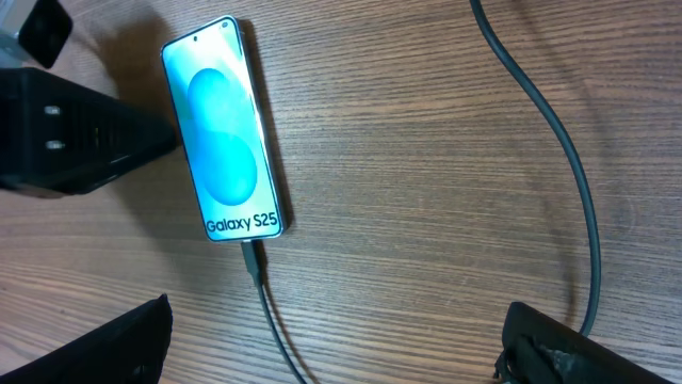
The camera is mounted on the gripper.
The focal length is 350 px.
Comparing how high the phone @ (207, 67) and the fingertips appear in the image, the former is higher.
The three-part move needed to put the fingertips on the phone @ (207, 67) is 0.088 m to the left, 0.051 m up and 0.171 m forward.
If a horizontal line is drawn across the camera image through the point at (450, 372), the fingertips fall above it.
